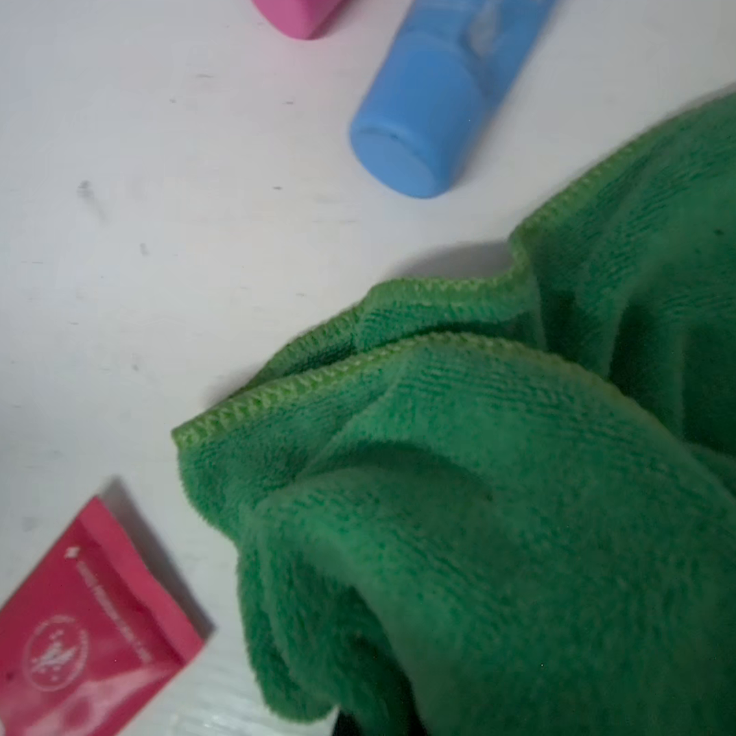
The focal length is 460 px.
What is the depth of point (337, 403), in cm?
9.7
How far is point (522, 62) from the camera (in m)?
0.123
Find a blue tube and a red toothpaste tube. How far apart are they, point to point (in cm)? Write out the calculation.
Blue tube: pixel (468, 35), depth ≈ 11.1 cm
Red toothpaste tube: pixel (88, 640), depth ≈ 11.4 cm
Offset in the image plane ≈ 16.7 cm
Depth offset = 11.4 − 11.1 = 0.3 cm
Straight-line distance = √(offset in the image plane² + depth offset²) = √(16.7² + 0.3²) = 16.7 cm
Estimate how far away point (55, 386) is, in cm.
13.5
